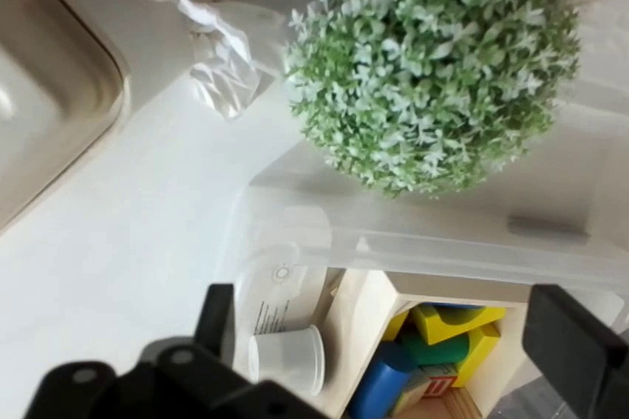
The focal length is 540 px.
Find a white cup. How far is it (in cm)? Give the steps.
Pixel: (287, 354)
Endpoints: (248, 363), (324, 360)
Span in pixels = sqrt((324 - 248)^2 + (363 - 360)^2) = 76 px
True span ≈ 5.3 cm
Distance = focal length * true span / span in pixels = 540 * 5.3 / 76 = 37.7 cm
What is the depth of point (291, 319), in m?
0.403
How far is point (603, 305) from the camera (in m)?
0.418
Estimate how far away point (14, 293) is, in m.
0.344
